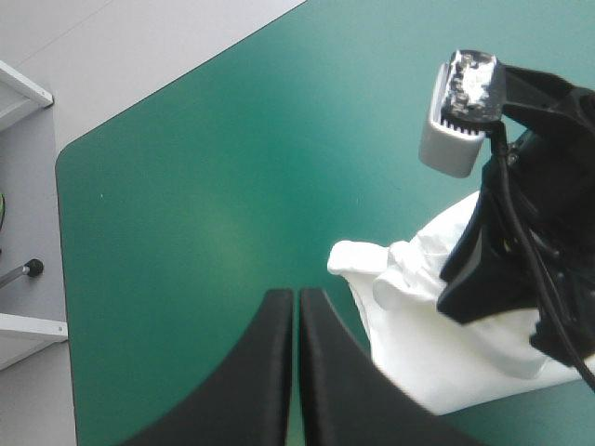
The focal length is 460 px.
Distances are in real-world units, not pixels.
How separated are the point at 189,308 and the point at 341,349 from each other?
454mm

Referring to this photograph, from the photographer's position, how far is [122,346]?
1.738ft

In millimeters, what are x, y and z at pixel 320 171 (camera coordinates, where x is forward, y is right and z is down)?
(507, 29, -32)

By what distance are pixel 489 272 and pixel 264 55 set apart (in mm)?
444

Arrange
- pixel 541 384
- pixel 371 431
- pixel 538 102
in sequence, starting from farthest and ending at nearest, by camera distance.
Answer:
pixel 541 384, pixel 538 102, pixel 371 431

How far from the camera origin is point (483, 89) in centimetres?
21.2

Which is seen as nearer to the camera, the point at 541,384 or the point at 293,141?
the point at 541,384

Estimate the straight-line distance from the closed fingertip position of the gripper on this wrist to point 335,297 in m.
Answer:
0.339

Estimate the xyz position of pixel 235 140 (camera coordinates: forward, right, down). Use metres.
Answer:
(0.570, -0.072, -0.074)

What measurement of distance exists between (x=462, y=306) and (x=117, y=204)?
474 mm

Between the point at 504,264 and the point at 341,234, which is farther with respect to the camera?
the point at 341,234

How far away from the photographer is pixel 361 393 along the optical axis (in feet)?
0.234

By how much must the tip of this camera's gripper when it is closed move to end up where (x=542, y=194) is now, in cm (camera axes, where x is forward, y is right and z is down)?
(9.7, 11.4, -3.4)

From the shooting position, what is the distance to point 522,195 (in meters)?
0.225

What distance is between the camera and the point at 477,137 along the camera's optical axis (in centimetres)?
21.0

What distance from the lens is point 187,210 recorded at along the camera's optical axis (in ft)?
1.843

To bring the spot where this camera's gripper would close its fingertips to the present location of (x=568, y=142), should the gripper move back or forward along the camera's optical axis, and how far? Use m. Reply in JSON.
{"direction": "forward", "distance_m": 0.083}

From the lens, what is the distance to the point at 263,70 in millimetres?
593

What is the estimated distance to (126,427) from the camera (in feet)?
1.609

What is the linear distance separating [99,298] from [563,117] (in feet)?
1.753

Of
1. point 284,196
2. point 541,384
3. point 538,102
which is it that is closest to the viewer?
point 538,102

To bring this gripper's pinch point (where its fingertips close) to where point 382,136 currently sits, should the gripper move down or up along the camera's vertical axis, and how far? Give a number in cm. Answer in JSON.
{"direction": "up", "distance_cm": 10.0}

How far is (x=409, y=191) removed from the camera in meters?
0.458

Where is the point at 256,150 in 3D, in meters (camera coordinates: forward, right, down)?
(0.552, -0.045, -0.059)

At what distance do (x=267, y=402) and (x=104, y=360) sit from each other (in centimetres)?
53.3

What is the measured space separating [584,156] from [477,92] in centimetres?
5.3

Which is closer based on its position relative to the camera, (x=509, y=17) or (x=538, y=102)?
(x=538, y=102)
